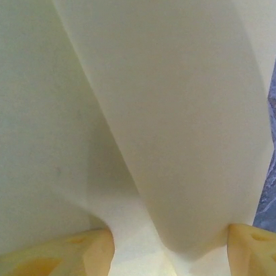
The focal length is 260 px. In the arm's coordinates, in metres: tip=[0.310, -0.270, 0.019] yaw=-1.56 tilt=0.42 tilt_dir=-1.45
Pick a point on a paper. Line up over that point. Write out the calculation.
Paper: at (178, 113)
Going straight down, the gripper lands at: (158, 228)
Gap right in the image ≈ 0.006 m
Gap up in the image ≈ 0.045 m
Image right, in the arm's axes = (cos(yaw), sin(yaw)) = (cos(-1.56), sin(-1.56)) = (0.011, -1.000)
Image up, in the arm's axes = (-sin(yaw), cos(yaw)) = (1.000, 0.011)
Move = gap right · image right + gap up · image up = 0.006 · (0.011, -1.000) + 0.045 · (1.000, 0.011) = (0.045, -0.006) m
Target = tip + move = (0.310, -0.270) + (0.045, -0.006) = (0.355, -0.276) m
Distance to move = √(0.045² + (-0.006)²) = 0.045 m
Lined up already (within 0.02 m)? 0.045 ≥ 0.02, so no
